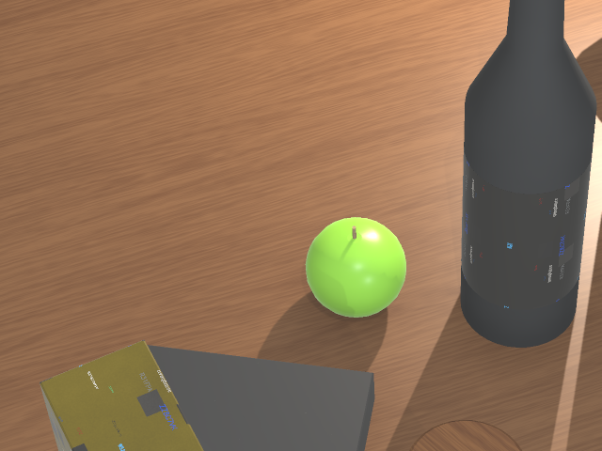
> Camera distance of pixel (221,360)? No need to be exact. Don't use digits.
one thousand one hundred thirty-eight millimetres
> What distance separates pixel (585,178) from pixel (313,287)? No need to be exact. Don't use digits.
one hundred ninety-nine millimetres
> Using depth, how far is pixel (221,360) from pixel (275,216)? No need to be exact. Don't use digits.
one hundred forty-nine millimetres
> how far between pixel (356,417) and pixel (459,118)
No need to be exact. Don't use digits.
two hundred eighty-eight millimetres
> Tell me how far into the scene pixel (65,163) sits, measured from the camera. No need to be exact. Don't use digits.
one thousand two hundred ninety-five millimetres
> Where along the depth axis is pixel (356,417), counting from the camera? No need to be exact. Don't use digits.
one thousand one hundred four millimetres
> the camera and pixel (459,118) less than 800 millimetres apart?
no
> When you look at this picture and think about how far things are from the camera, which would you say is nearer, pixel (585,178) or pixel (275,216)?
pixel (585,178)
